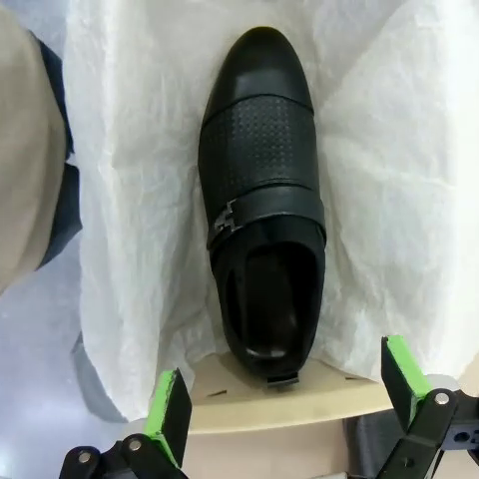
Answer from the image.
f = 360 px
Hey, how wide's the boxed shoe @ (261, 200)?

7.8 cm

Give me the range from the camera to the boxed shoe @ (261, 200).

22.0 cm

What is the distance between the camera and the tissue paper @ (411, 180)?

22.1 cm

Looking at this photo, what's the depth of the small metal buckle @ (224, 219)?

22.8 cm

